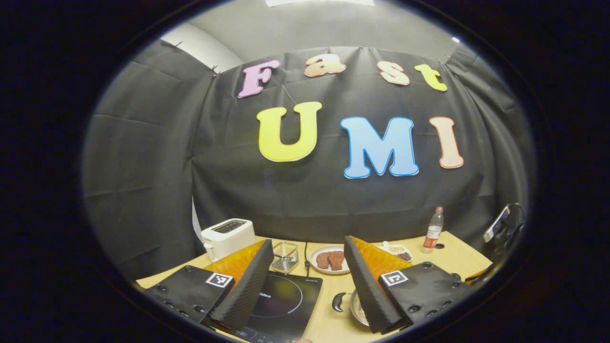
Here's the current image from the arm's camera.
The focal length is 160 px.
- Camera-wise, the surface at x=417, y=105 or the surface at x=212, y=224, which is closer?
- The surface at x=417, y=105
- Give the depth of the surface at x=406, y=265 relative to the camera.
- 72 mm
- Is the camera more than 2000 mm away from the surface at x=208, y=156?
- Nope
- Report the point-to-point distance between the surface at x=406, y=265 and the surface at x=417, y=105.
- 907 mm
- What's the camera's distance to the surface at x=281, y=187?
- 726 mm
